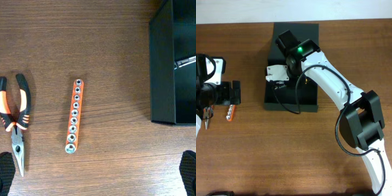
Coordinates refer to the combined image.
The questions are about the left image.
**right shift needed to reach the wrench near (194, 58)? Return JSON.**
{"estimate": true}

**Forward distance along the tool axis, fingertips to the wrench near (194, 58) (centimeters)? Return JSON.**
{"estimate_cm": 23.9}

